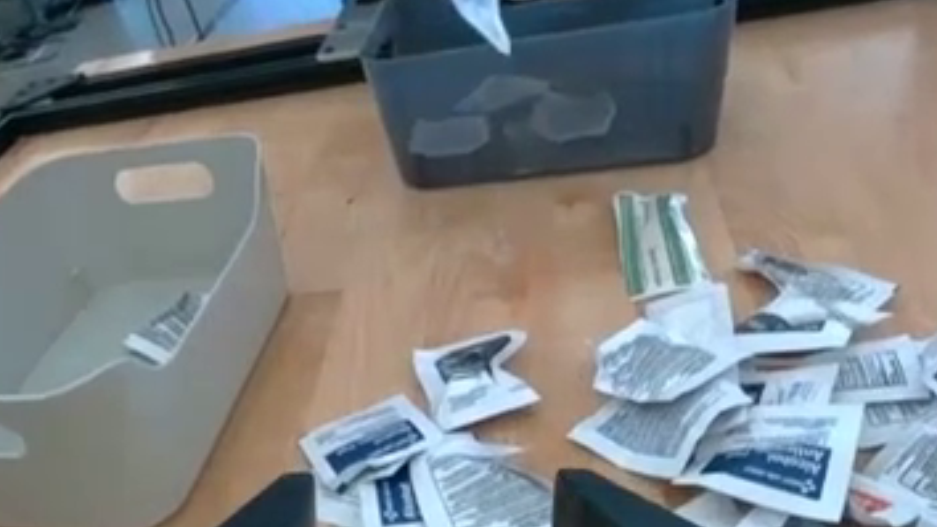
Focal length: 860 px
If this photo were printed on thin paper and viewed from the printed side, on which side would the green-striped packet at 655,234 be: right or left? Right
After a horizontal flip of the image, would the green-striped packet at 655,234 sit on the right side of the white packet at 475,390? No
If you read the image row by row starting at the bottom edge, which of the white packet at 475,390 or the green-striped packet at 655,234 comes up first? The white packet
